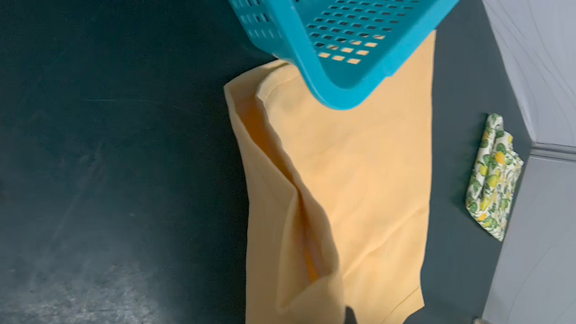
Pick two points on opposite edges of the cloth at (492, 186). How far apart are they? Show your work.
Real size ≈ 17.7 cm
Opposite edges: (482, 226), (506, 132)
Apparent size = √((506 − 482)² + (226 − 132)²) = 97 px
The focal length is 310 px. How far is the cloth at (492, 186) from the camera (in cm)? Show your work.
Depth = focal length × real size ÷ apparent size = 310 × 17.7 ÷ 97 = 56.6 cm
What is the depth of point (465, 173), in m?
0.570
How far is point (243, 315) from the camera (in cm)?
28.6
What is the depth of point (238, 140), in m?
0.246
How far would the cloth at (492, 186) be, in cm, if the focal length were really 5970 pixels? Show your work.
Depth = focal length × real size ÷ apparent size = 5970 × 17.7 ÷ 97 = 1089.4 cm
